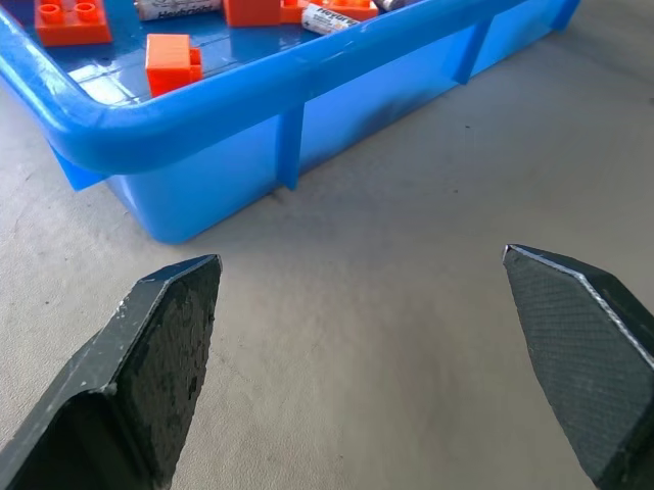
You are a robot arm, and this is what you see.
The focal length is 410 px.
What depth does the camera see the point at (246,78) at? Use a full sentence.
From the viewpoint of this photo, the point at (246,78) is 0.100 m away.

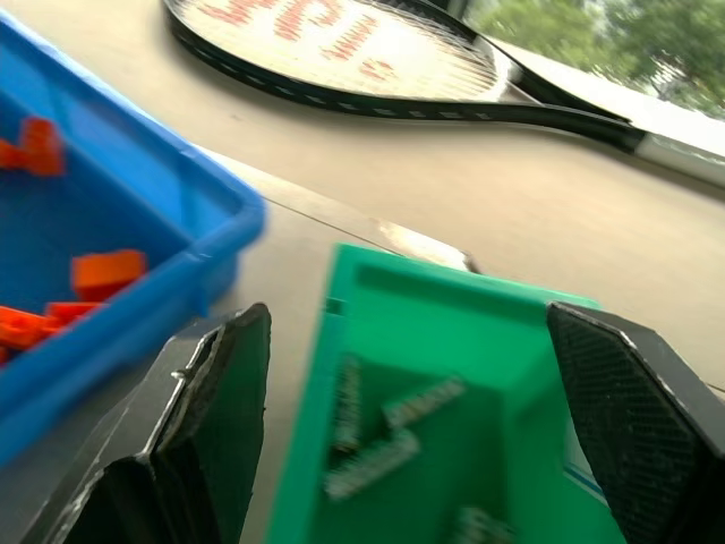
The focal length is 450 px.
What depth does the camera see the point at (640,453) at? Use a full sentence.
From the viewpoint of this photo, the point at (640,453) is 0.068 m away.

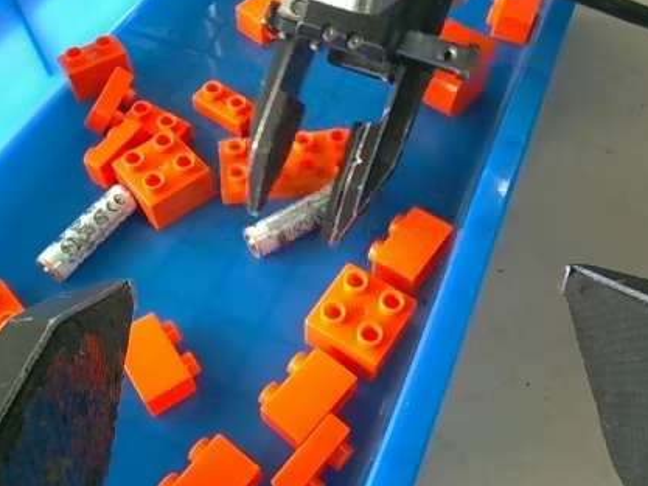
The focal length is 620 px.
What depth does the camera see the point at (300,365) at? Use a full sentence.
From the viewpoint of this photo, the point at (300,365) is 0.202 m away.

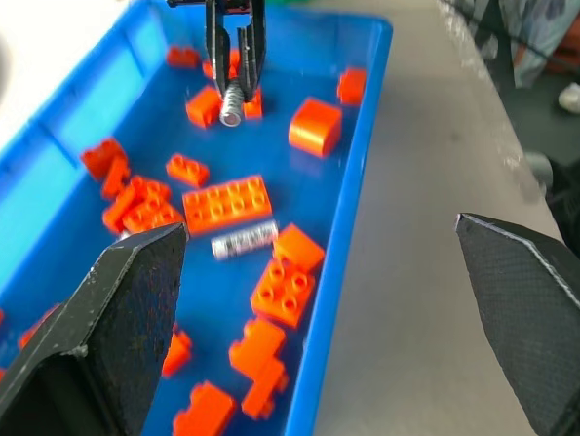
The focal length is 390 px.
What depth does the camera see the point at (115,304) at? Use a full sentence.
From the viewpoint of this photo, the point at (115,304) is 0.062 m away.

